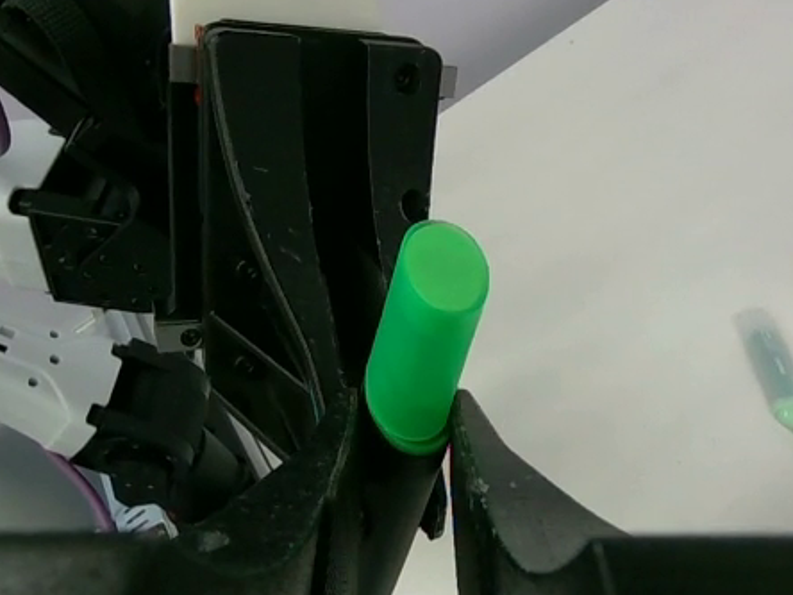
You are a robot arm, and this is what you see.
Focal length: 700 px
the pale green marker at [788, 399] left or right of hand:
Right.
gap fingertips the bright green cap at [440, 286]:
4.8 centimetres.
lens-to-pale green marker at [788, 399] distance:
43.5 centimetres.
